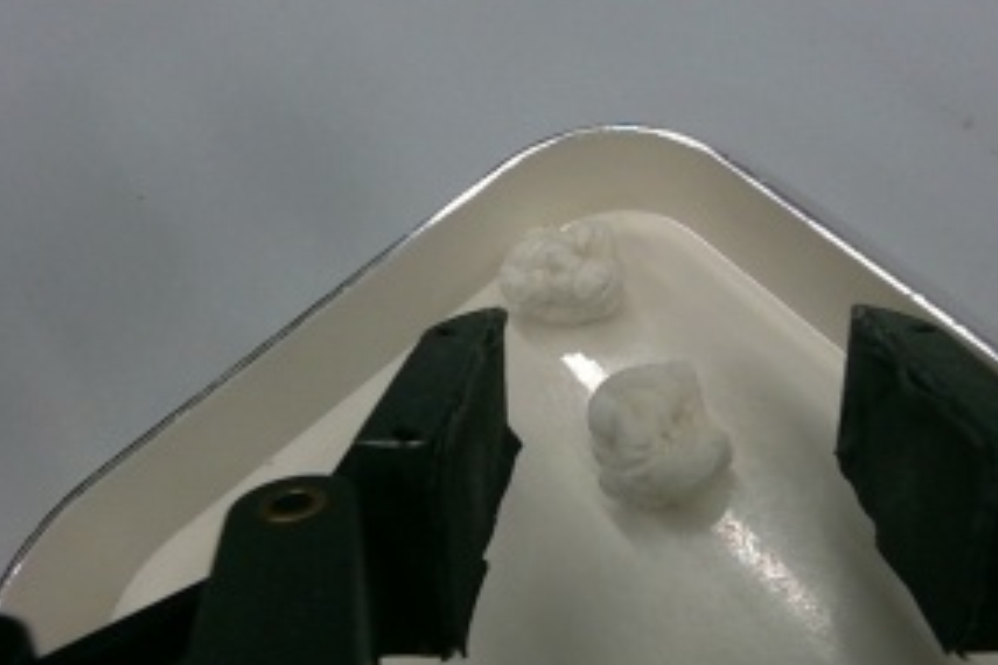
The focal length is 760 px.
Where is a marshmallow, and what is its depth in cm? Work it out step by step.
Location: (660, 432)
Edge pixels: (642, 364), (673, 500)
Apparent size = √((673 − 642)² + (500 − 364)²) = 139 px
Actual size ≈ 2.1 cm
Distance from the camera = focal length × actual size / apparent size = 760 × 2.1 / 139 = 11.5 cm
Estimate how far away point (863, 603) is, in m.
0.112
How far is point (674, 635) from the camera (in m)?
0.115
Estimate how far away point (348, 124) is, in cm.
19.1
